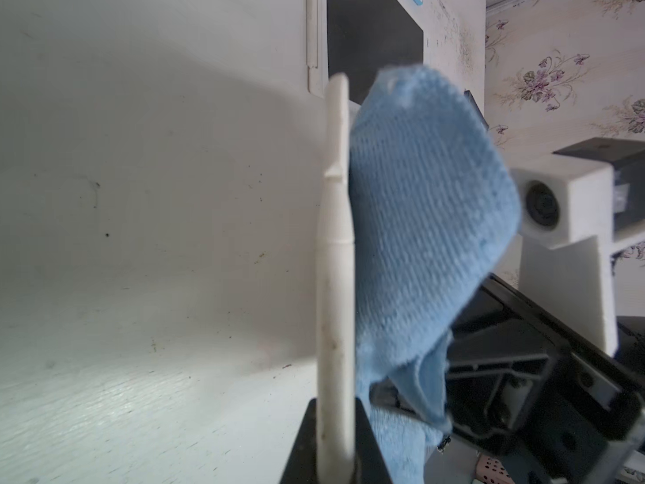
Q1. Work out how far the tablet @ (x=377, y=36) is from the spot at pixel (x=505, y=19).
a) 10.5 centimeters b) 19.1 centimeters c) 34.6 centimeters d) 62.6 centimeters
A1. d

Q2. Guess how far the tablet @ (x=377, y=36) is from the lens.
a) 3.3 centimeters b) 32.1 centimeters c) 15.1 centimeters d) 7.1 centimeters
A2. b

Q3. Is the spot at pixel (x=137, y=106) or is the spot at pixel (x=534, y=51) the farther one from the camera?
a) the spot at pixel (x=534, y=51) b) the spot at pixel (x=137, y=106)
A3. a

